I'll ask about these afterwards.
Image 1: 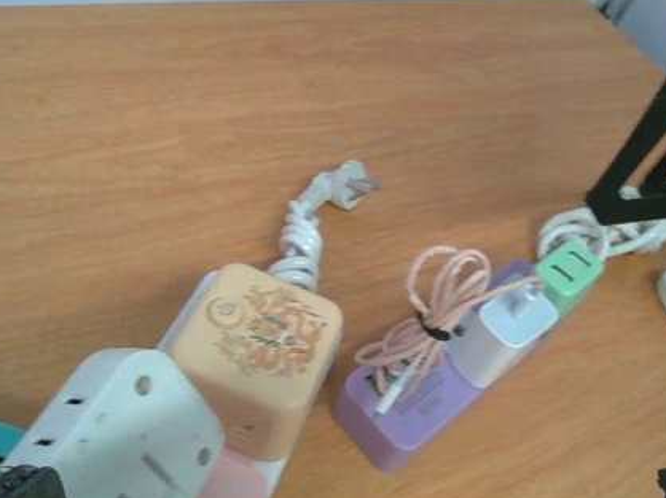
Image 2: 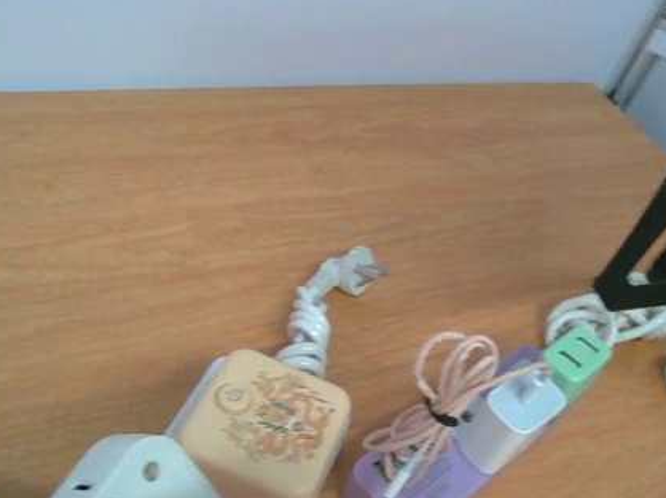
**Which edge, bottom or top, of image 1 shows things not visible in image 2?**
bottom

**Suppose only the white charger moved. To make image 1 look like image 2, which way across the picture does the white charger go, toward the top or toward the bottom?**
toward the bottom

